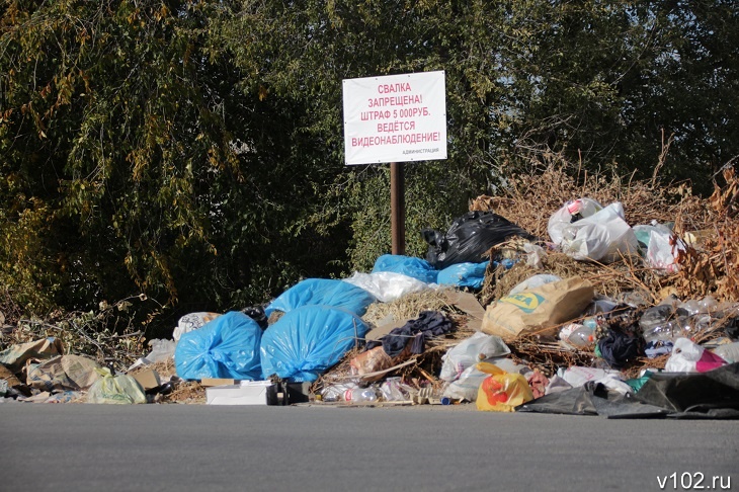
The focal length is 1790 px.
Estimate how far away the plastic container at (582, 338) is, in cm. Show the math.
Edges: (566, 339), (594, 339)
Actual size ≈ 22.4 cm
Size in the image = 594 - 566 = 28 px
Depth = focal length × actual size / size in the image = 1790 × 22.4 / 28 = 1432.0 cm
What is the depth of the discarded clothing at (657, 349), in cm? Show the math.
Edges: (644, 351), (673, 344)
Actual size ≈ 22.8 cm
Size in the image = √((673 - 644)² + (351 - 344)²) = 30 px
Depth = focal length × actual size / size in the image = 1790 × 22.8 / 30 = 1360.4 cm
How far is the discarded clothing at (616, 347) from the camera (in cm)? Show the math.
Edges: (598, 348), (638, 348)
Actual size ≈ 30.5 cm
Size in the image = 638 - 598 = 40 px
Depth = focal length × actual size / size in the image = 1790 × 30.5 / 40 = 1364.9 cm
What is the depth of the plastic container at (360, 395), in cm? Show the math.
Edges: (344, 396), (376, 394)
Actual size ≈ 25.8 cm
Size in the image = √((376 - 344)² + (396 - 394)²) = 32 px
Depth = focal length × actual size / size in the image = 1790 × 25.8 / 32 = 1443.2 cm
